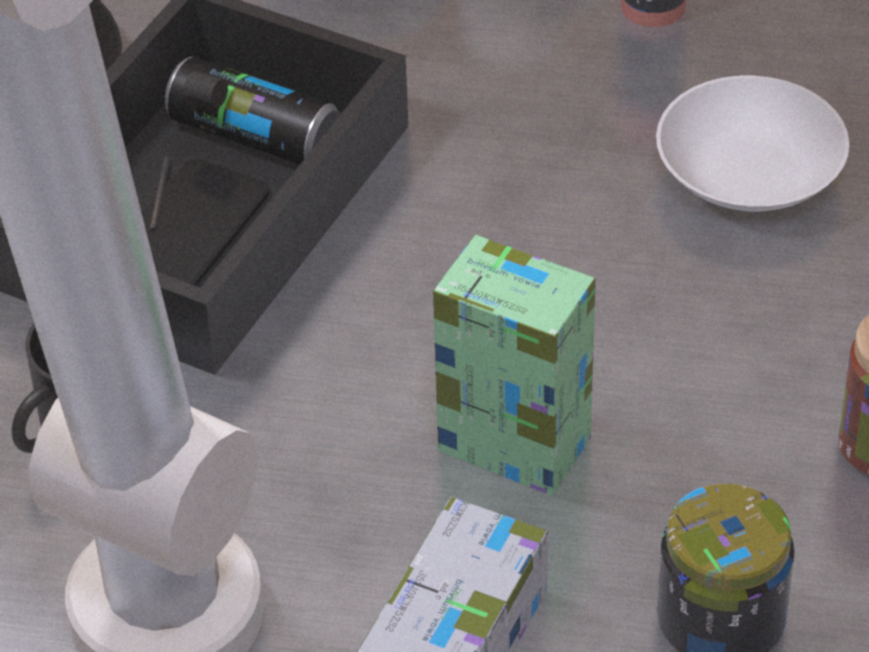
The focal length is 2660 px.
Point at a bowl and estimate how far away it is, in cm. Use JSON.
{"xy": [752, 142], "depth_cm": 209.8}
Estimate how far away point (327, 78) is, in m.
2.115
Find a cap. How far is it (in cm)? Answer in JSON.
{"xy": [205, 89], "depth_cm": 205.6}
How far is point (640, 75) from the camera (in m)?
2.161
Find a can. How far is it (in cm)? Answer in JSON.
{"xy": [253, 112], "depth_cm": 206.8}
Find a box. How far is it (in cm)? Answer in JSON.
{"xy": [514, 363], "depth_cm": 178.1}
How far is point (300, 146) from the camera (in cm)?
205.6
